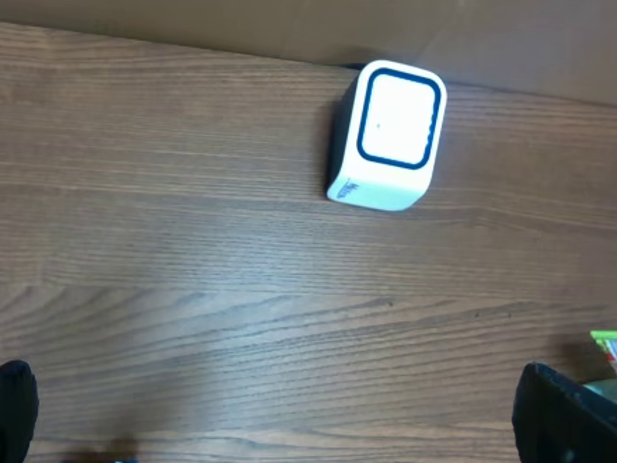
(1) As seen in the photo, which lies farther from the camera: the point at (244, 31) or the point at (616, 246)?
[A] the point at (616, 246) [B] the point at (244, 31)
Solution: A
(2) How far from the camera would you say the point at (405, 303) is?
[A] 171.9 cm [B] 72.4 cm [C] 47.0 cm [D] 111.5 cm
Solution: C
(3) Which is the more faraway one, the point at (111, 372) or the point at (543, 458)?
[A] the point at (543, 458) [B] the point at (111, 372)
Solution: B
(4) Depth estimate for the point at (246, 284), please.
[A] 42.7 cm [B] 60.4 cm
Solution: A
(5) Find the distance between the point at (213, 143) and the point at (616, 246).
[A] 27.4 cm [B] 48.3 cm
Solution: B
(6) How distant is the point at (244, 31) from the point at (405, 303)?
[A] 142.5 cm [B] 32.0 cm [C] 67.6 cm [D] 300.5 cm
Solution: B
